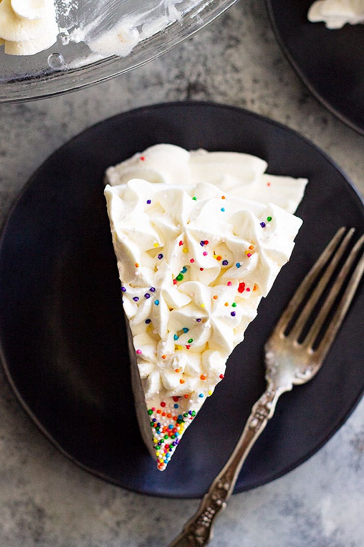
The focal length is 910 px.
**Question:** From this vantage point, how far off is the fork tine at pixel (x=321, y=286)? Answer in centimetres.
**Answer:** ~35.7 cm

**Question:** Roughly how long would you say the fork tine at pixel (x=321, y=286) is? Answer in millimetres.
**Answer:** ~49 mm

